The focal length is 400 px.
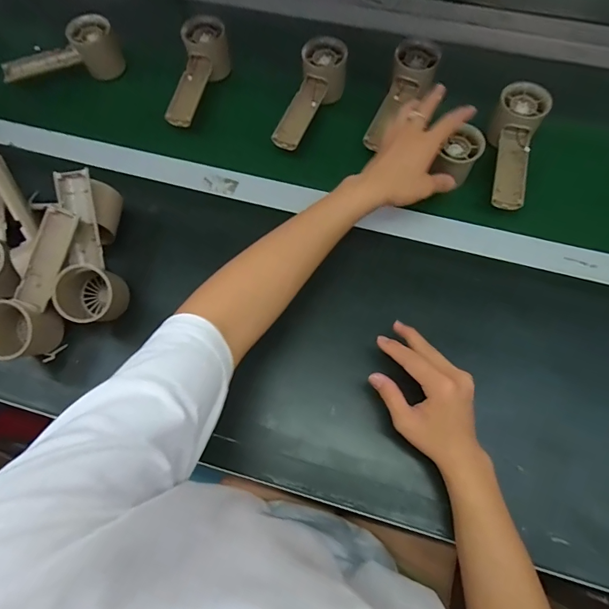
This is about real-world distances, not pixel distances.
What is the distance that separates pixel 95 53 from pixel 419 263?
20.74 inches

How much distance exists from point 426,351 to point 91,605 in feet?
0.99

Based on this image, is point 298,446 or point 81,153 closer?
point 298,446

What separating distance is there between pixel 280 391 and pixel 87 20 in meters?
0.57

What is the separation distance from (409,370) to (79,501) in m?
0.27

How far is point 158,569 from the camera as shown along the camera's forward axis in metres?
0.17

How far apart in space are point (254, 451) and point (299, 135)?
0.39m

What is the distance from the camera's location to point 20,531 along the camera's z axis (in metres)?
0.16

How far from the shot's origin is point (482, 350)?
460 mm

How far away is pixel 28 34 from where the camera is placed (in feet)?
2.38

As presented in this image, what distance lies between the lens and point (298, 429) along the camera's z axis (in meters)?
0.41

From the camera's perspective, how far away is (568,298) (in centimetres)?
44.6

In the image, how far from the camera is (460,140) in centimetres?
49.0

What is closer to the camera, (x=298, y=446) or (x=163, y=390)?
(x=163, y=390)

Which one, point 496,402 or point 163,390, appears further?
point 496,402

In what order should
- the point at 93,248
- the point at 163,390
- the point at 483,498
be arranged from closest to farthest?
1. the point at 163,390
2. the point at 483,498
3. the point at 93,248

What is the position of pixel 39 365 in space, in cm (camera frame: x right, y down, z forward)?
(-29.3, 6.9, 44.5)

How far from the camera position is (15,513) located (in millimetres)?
166

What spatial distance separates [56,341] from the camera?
0.44m

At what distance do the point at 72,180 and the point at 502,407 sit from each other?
21.09 inches

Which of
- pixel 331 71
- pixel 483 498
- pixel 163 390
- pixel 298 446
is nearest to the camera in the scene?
pixel 163 390

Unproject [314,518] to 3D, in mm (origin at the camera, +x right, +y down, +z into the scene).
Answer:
(13, 262, 470)

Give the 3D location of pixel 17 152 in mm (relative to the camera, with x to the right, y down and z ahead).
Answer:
(-382, -200, 557)
